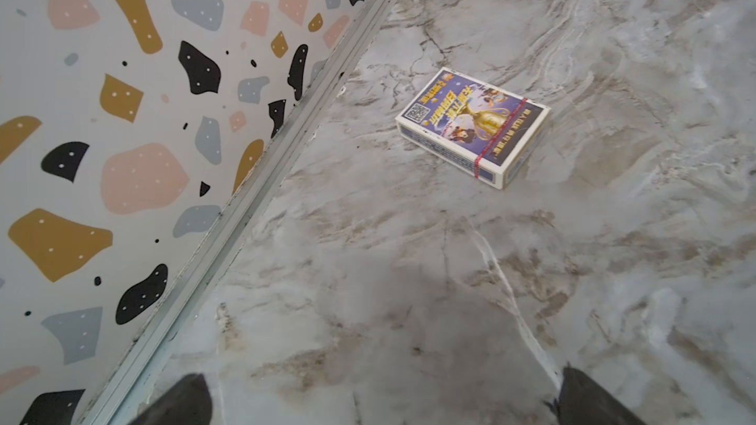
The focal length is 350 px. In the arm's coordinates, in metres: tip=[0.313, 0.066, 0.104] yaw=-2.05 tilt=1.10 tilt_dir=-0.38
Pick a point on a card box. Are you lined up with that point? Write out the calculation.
Card box: pixel (473, 127)
Where the gripper would land if it went straight down: (420, 419)
Offset right in the picture ~ 0.048 m
Offset up in the picture ~ 0.153 m
Picture right, in the arm's axes = (cos(yaw), sin(yaw)) = (cos(-2.05), sin(-2.05)) = (-0.461, -0.887)
Picture up, in the arm's axes = (-sin(yaw), cos(yaw)) = (0.887, -0.461)
Move = offset right * picture right + offset up * picture up = 0.048 * (-0.461, -0.887) + 0.153 * (0.887, -0.461) = (0.114, -0.113) m
Target = tip + move = (0.313, 0.066) + (0.114, -0.113) = (0.427, -0.047) m
Length of the move = sqrt(0.114**2 + (-0.113)**2) = 0.161 m
Lined up (within 0.02 m)? 0.161 >= 0.02, so no
